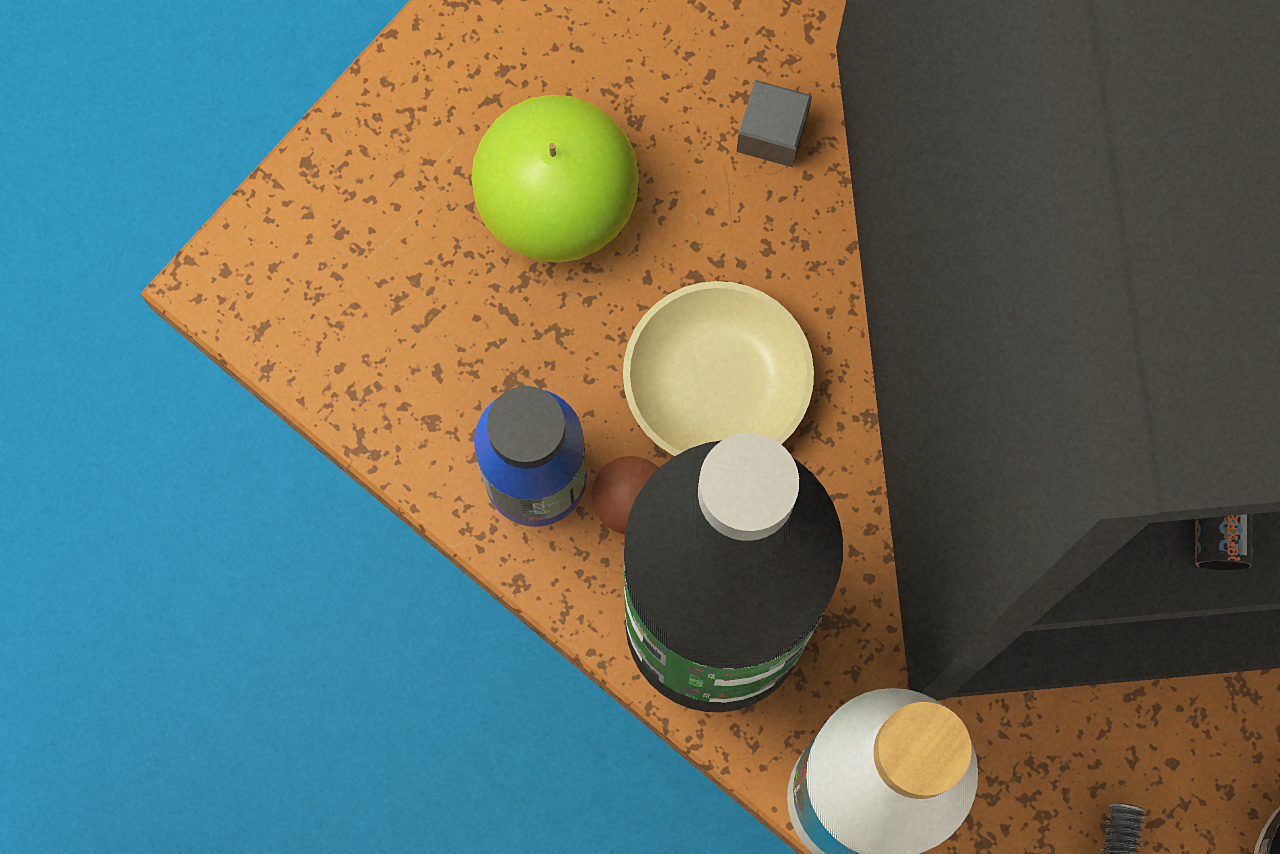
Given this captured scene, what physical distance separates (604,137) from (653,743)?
2.810 ft

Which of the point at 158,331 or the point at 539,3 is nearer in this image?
the point at 539,3

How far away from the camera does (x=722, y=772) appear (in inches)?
39.92

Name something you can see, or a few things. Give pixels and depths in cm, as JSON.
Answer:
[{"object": "block", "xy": [773, 123], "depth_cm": 104.9}]

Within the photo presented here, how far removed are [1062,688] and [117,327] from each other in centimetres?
103.3

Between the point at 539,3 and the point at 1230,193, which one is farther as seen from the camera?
the point at 539,3

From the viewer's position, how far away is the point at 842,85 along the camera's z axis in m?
1.072

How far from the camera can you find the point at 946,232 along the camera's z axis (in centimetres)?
81.5

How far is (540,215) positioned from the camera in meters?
1.007

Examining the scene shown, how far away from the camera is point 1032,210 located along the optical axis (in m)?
0.661

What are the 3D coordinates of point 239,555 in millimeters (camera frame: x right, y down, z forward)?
(-298, 96, 1822)

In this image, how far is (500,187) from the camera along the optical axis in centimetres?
101.0

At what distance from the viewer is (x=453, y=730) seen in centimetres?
179.5

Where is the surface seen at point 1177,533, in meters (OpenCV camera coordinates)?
(0.179, 0.035, 0.815)

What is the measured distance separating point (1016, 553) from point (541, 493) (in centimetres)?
28.0

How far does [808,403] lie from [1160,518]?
41.8cm

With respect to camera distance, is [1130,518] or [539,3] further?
[539,3]

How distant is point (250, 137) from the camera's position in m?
1.894
